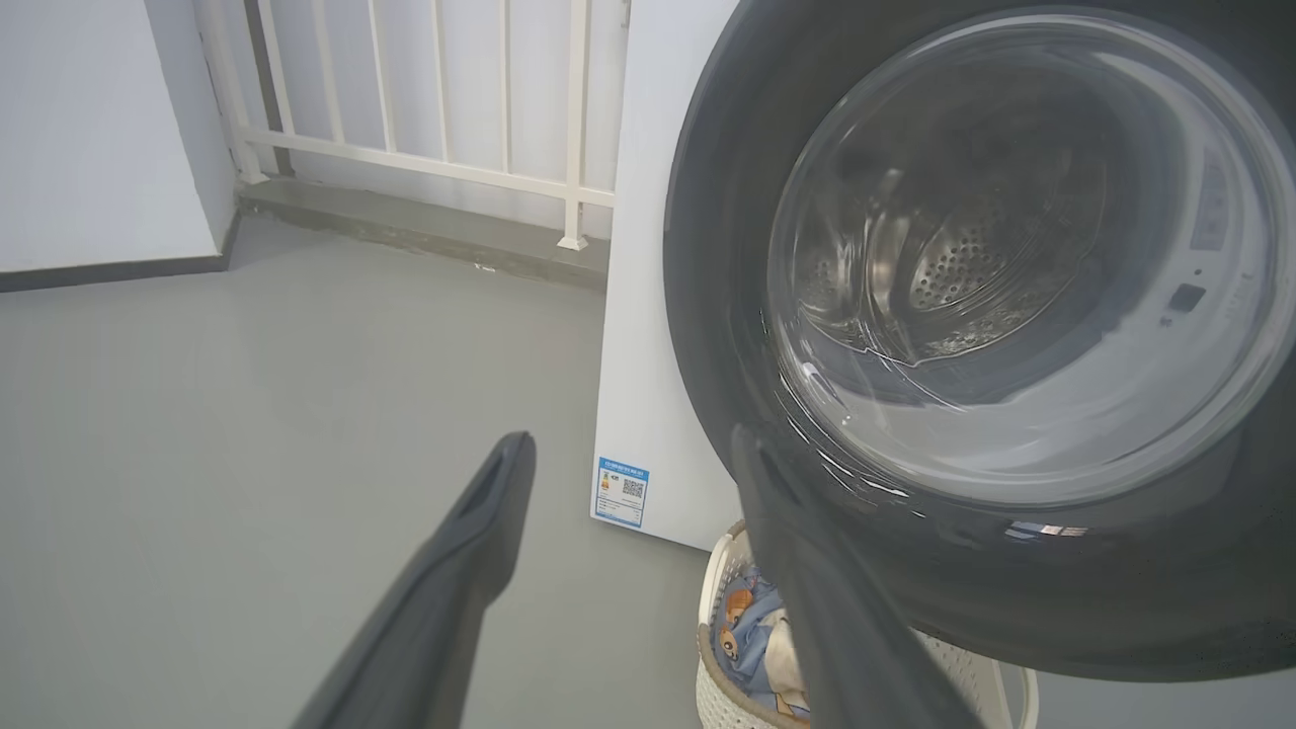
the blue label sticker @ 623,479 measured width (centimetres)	6.6
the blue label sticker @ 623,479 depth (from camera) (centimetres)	63.7
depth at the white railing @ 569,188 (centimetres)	125.7
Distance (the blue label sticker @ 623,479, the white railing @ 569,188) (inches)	33.6
